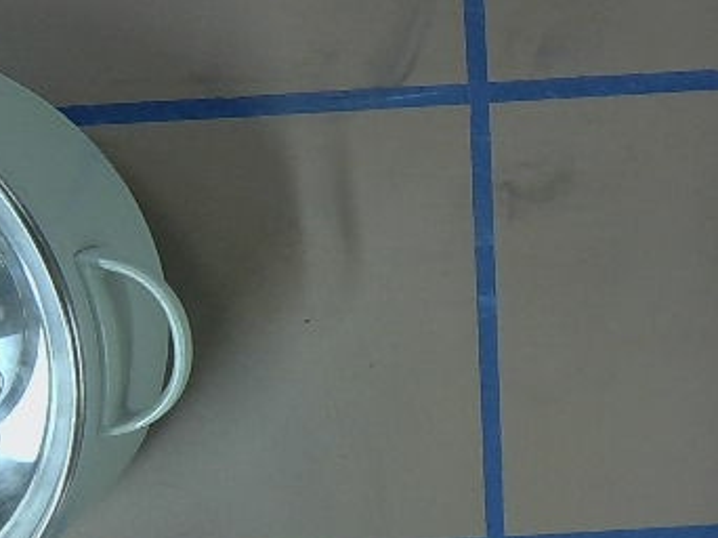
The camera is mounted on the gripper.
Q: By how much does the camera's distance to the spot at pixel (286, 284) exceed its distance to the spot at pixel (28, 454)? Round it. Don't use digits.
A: seven centimetres
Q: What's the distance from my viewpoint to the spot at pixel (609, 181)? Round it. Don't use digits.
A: forty-eight centimetres
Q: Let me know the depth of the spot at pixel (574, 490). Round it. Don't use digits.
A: fifty-one centimetres
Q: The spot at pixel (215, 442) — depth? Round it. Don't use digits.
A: fifty-two centimetres
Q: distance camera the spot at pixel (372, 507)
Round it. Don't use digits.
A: fifty-two centimetres
